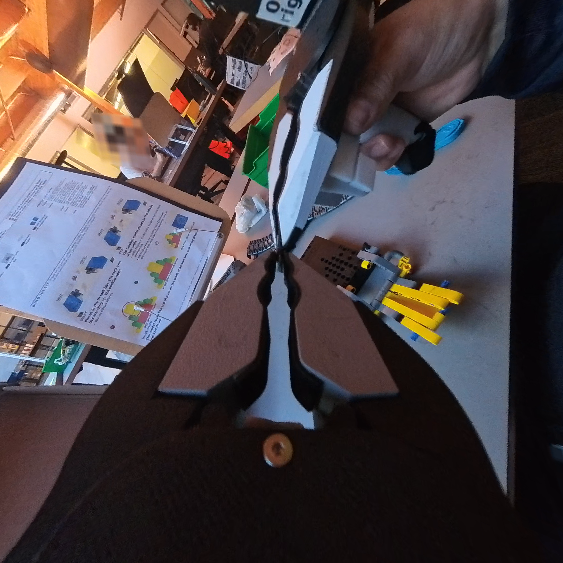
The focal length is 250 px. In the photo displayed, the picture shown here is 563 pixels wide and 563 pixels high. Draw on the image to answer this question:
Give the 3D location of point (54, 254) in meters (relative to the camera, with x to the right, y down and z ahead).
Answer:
(-0.407, -0.049, 0.440)

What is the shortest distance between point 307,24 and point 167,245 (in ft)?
1.38

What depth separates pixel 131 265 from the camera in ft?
1.52

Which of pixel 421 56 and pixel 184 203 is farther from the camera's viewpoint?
pixel 184 203

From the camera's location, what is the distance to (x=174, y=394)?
2.53 inches

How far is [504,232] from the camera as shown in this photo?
8.68 inches

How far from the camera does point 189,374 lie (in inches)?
2.71

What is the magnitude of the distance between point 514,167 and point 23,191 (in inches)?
30.92

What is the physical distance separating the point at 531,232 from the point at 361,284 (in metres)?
0.16

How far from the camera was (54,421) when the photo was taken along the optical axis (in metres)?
0.42

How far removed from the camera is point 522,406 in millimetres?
180

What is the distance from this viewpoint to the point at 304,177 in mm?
134

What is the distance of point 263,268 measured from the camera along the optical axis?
4.50 inches

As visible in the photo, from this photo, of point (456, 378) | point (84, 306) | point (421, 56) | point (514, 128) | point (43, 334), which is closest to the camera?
point (421, 56)

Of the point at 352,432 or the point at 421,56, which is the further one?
the point at 421,56

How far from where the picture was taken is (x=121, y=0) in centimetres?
481.1

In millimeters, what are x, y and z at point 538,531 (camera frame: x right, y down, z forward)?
(178, 173, 175)

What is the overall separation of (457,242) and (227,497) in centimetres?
28.4

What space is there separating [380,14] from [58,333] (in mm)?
874

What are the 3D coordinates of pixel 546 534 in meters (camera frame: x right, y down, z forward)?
(0.184, 0.176, 0.176)

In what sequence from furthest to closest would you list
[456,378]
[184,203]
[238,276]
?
[184,203] > [456,378] > [238,276]

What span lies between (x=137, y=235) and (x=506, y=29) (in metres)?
0.54

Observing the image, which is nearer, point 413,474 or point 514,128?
point 413,474
